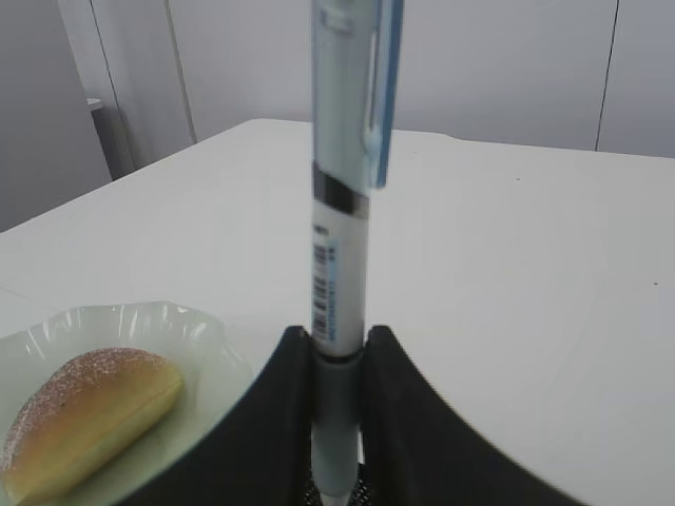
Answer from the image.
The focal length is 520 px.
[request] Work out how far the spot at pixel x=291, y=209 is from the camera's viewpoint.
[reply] 67.9 cm
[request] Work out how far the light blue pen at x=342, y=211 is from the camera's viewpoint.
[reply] 9.5 cm
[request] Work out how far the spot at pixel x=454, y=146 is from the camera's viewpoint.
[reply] 84.6 cm
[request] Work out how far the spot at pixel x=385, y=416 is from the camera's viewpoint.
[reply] 8.3 cm
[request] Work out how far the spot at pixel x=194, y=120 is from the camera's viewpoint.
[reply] 131.7 cm
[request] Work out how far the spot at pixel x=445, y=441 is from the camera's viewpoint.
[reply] 7.3 cm
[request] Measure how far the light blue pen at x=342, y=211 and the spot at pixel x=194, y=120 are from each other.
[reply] 130.8 cm
